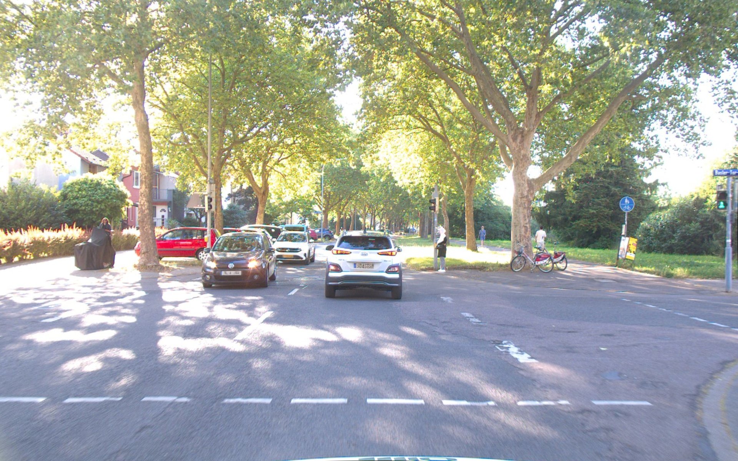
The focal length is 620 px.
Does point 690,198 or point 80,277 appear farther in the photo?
point 690,198

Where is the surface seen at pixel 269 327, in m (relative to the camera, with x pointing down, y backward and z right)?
(1.56, -10.04, -1.71)

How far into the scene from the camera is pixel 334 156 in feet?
137

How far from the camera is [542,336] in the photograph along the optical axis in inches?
374

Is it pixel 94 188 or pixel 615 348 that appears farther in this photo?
pixel 94 188

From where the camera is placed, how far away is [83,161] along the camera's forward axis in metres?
45.4

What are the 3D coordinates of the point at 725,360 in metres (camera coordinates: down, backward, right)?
(1.65, -8.03, 4.53)

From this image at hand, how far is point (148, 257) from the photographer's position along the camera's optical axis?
23662mm

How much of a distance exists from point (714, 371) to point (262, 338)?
597cm

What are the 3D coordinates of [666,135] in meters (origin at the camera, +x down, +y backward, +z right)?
(-3.89, -27.76, 13.04)

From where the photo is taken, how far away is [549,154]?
34.8m

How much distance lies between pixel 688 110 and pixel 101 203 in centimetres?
3352

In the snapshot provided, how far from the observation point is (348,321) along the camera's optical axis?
10.8 metres

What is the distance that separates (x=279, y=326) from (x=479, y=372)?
419cm

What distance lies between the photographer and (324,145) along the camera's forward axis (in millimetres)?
42465

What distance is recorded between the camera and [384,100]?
3512 cm

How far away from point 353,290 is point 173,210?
4658 centimetres

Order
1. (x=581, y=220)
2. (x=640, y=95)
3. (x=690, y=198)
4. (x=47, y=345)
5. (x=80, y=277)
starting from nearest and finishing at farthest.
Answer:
(x=47, y=345), (x=80, y=277), (x=640, y=95), (x=690, y=198), (x=581, y=220)

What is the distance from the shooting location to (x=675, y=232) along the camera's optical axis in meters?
42.6

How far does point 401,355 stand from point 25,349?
5.00 m

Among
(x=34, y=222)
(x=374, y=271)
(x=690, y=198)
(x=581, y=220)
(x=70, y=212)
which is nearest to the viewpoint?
(x=374, y=271)

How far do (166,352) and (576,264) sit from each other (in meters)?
22.5

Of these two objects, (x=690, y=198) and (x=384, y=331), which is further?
(x=690, y=198)
